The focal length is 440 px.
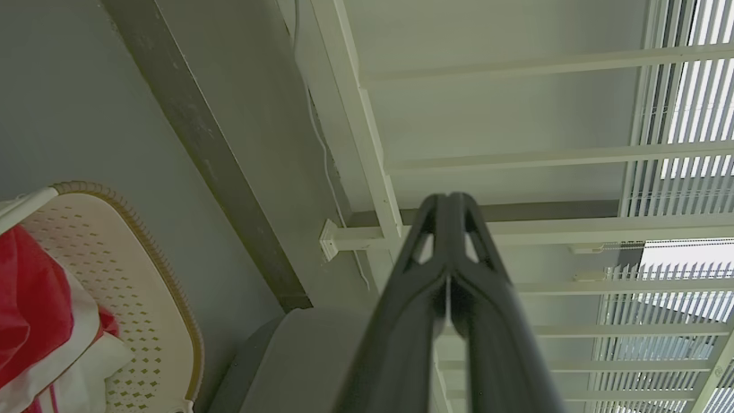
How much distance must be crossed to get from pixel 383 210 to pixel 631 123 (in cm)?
56.3

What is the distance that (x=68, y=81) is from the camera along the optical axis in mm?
571

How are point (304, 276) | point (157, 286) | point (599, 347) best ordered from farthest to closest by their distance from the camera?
point (599, 347) → point (304, 276) → point (157, 286)

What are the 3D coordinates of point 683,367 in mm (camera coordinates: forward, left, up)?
(1144, -893, -463)

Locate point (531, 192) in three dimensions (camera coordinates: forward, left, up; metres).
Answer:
(1.155, -0.450, 0.038)

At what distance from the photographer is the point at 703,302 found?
1064 mm

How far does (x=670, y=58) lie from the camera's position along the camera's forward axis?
71.2cm

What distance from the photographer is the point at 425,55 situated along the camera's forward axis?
0.893 m

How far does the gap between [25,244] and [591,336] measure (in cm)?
125.8

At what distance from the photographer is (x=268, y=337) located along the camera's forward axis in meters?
0.797

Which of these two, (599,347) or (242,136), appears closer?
(242,136)

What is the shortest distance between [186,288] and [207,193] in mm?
162

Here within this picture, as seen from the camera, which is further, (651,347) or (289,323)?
(651,347)

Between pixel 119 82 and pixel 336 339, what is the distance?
49.1cm

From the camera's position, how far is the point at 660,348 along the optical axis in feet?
3.993

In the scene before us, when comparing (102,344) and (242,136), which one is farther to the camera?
(242,136)

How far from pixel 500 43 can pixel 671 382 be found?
118.0cm

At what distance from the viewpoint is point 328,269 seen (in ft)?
3.635

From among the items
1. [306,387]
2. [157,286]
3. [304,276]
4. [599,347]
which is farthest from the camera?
[599,347]

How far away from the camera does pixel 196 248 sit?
77.7 centimetres

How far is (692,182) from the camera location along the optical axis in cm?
91.1

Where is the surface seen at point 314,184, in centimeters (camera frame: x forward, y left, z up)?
(104.3, 11.7, 5.0)

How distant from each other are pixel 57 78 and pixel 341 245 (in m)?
0.666
